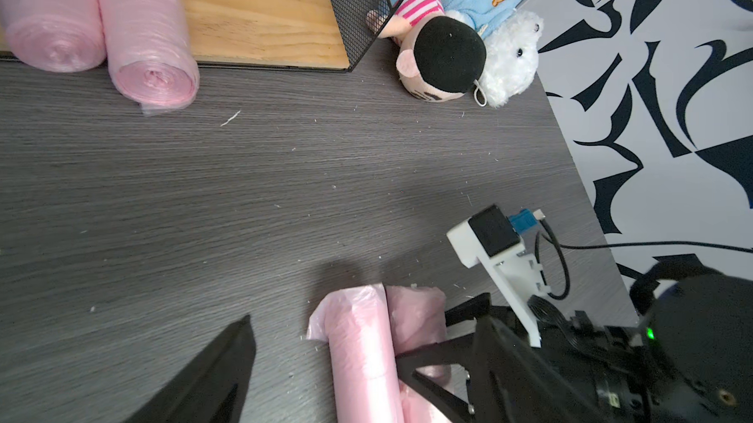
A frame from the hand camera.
* **sideways offset of the pink roll at x=152, y=64 from fingertips:** 13.6cm to the left
